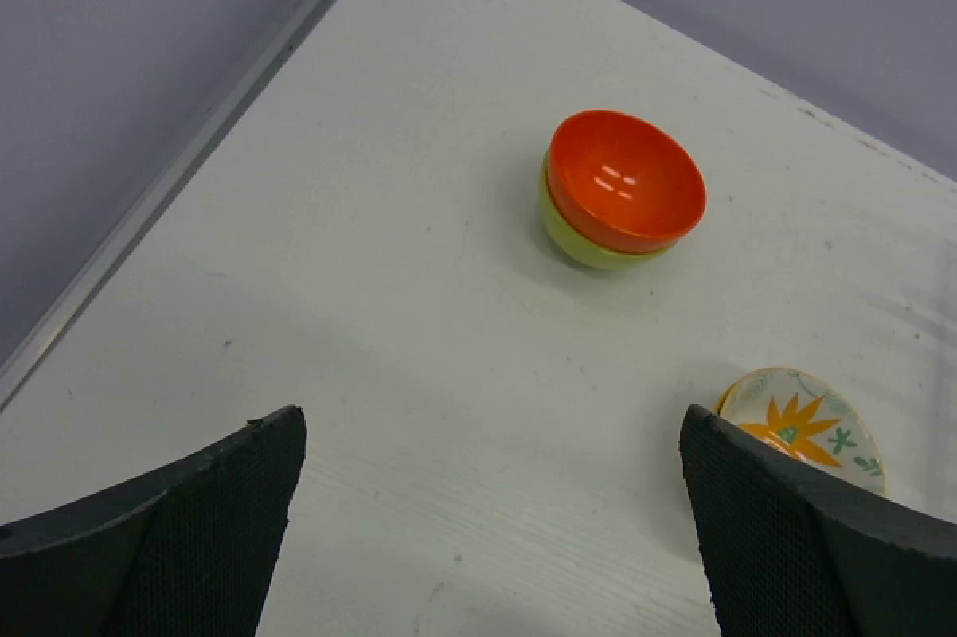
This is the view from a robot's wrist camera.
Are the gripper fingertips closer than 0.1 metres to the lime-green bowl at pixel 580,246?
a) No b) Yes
a
